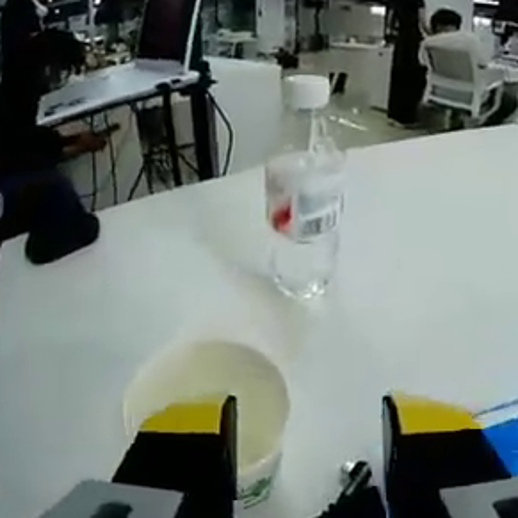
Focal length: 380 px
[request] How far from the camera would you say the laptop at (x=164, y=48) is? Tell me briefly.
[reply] The laptop at (x=164, y=48) appears at a camera distance of 586 millimetres.
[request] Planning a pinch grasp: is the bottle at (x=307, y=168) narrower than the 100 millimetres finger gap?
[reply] Yes
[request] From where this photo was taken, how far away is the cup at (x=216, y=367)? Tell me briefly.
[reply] The camera sees the cup at (x=216, y=367) at a depth of 157 millimetres.
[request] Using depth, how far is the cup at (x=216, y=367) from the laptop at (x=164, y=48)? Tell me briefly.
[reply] The straight-line distance between the cup at (x=216, y=367) and the laptop at (x=164, y=48) is 626 millimetres.
